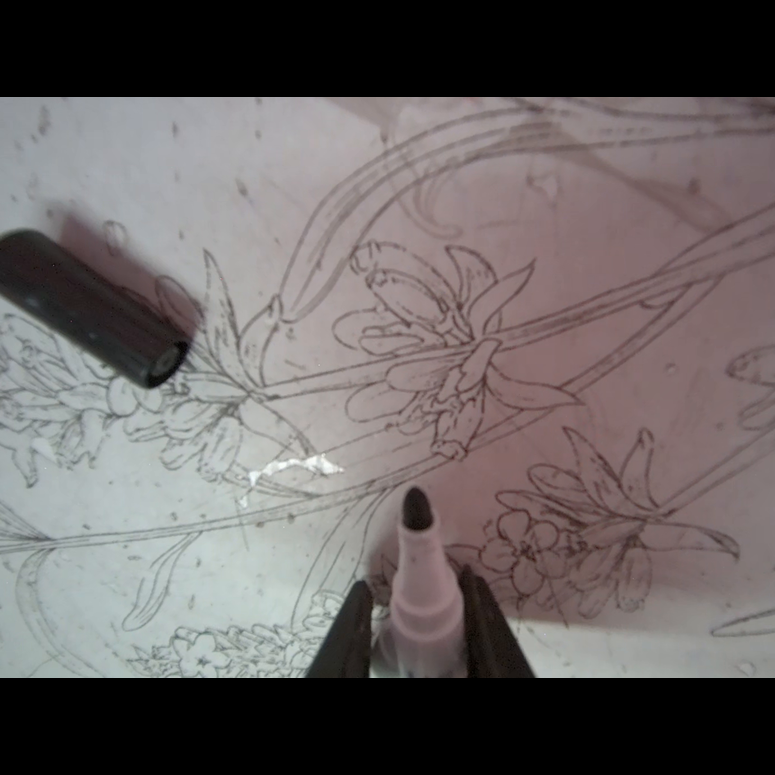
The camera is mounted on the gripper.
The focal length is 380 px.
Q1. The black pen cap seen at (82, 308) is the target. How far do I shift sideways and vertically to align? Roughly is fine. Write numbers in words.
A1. Left by sixty-three millimetres, then up by sixty-seven millimetres.

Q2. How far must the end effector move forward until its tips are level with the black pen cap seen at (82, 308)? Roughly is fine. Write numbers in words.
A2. Eleven millimetres.

